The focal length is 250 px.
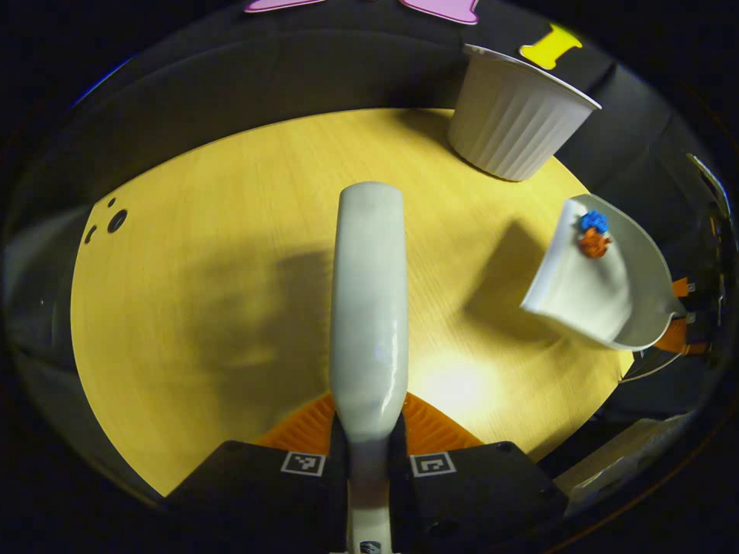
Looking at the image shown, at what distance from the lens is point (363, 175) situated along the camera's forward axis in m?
0.277

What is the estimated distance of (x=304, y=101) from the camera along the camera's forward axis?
297 millimetres

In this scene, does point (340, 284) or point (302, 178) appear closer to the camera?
point (340, 284)

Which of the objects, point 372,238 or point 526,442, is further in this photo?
point 526,442

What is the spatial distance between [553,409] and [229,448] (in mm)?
312

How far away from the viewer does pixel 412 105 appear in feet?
1.168

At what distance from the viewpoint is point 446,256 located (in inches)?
9.51

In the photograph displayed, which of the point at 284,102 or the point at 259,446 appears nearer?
the point at 259,446

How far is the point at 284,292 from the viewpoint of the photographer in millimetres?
214

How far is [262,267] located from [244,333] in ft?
0.242

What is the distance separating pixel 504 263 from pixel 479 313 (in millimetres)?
76

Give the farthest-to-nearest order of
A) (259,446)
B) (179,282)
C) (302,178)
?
1. (302,178)
2. (179,282)
3. (259,446)

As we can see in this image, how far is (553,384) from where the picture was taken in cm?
19.6

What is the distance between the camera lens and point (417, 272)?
232 millimetres

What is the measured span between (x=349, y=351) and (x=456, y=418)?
16.6 cm

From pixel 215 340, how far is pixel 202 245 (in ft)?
0.389

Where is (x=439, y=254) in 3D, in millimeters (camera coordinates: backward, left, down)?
(-242, -71, -26)

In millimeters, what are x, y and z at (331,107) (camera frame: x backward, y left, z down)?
(-325, 64, -332)

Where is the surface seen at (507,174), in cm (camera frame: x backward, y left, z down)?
(-28.3, -19.7, -16.7)

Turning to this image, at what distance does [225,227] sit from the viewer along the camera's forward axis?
0.771ft

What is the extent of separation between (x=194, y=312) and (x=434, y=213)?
28.3cm

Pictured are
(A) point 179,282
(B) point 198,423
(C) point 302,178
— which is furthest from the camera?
(C) point 302,178

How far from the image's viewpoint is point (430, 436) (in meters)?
0.082
